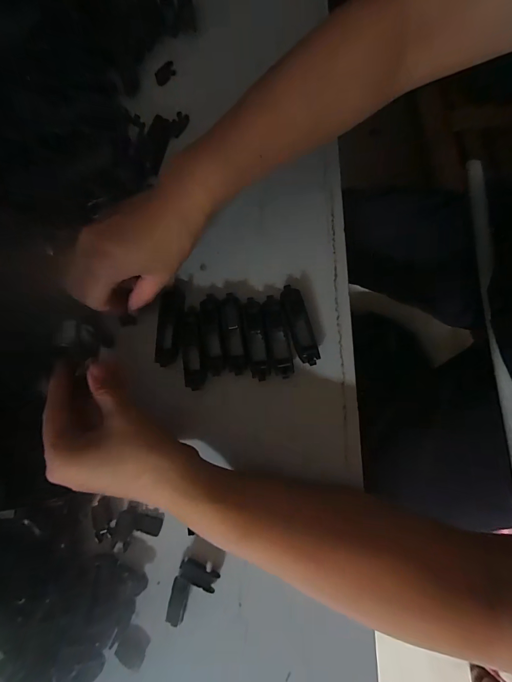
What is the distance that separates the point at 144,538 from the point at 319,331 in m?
0.215

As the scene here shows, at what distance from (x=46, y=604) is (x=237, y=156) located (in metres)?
0.340

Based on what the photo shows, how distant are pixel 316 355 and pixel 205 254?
14.6cm

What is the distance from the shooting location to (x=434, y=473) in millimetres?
383

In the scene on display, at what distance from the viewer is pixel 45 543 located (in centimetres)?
25.1

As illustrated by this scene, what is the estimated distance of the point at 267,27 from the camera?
0.437m

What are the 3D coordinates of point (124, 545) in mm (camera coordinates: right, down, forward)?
(-99, 155, 254)

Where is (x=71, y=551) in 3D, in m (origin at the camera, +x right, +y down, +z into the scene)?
(-0.137, 0.157, 0.250)

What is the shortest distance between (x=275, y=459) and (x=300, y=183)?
258 millimetres

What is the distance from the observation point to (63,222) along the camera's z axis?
33.4 cm

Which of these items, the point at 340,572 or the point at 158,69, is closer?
the point at 340,572

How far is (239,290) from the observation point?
1.015ft

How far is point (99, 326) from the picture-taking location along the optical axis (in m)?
0.309

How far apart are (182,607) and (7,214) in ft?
1.214

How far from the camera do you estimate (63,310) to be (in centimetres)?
31.7

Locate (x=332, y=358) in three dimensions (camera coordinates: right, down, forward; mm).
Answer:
(65, 15, 286)

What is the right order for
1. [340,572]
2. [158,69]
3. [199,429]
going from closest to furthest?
[340,572] < [199,429] < [158,69]

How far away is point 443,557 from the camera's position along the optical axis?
0.196 metres

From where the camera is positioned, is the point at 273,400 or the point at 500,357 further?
the point at 500,357

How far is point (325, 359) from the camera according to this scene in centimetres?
28.7

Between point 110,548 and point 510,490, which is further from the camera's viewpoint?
point 510,490

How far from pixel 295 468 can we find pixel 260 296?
0.148 metres

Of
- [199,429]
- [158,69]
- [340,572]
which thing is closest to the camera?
[340,572]
